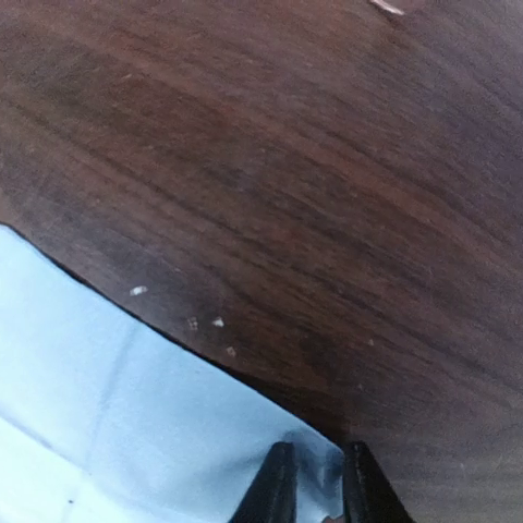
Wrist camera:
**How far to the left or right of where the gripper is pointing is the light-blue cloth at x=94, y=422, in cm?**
6.3 centimetres left or so.

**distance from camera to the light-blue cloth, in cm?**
Depth: 8.4 centimetres.

